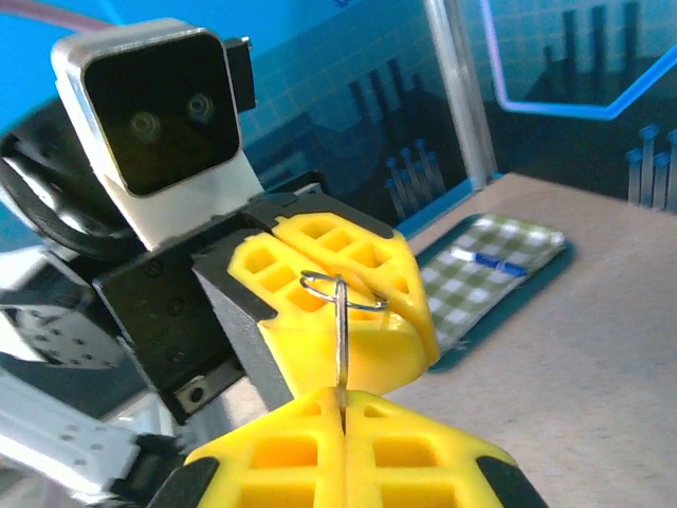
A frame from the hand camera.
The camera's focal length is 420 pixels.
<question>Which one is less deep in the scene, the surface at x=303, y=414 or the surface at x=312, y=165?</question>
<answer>The surface at x=303, y=414.</answer>
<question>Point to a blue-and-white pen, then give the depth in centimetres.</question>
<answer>x=489, y=261, 65.1 cm</answer>
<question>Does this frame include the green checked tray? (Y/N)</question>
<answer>Y.</answer>
